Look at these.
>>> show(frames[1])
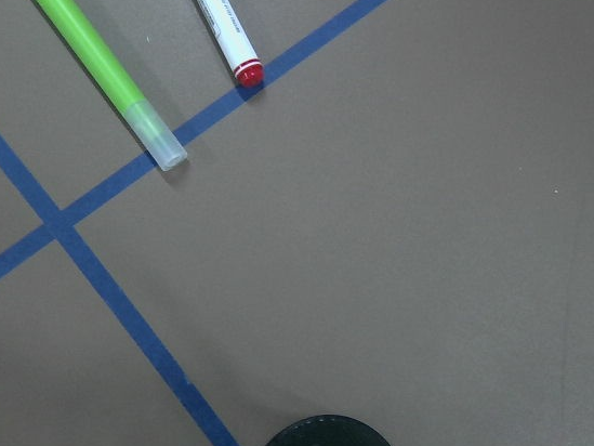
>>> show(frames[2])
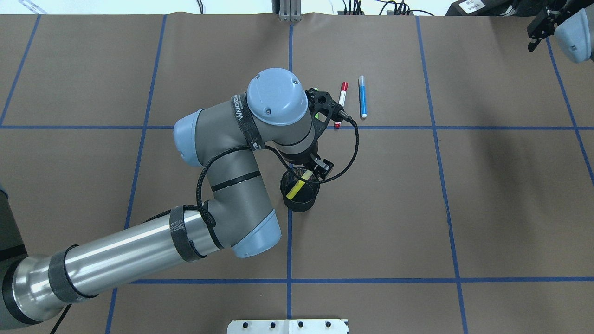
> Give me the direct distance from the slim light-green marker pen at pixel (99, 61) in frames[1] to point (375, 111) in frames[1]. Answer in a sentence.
From the slim light-green marker pen at pixel (99, 61) in frames[1] to point (375, 111) in frames[1] it is 14.9cm.
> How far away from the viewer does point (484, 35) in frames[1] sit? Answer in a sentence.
The image puts point (484, 35) in frames[1] at a depth of 29.4cm.
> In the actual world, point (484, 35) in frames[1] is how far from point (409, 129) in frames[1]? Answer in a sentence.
Measured in 3D, the distance from point (484, 35) in frames[1] to point (409, 129) in frames[1] is 7.5cm.
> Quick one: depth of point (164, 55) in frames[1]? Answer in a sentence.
The camera sees point (164, 55) in frames[1] at a depth of 27.4cm.
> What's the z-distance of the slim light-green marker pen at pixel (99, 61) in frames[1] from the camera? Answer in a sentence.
By my estimate, the slim light-green marker pen at pixel (99, 61) in frames[1] is 25.8cm from the camera.
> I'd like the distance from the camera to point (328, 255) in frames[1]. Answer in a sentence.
The distance between the camera and point (328, 255) in frames[1] comes out to 26.8cm.
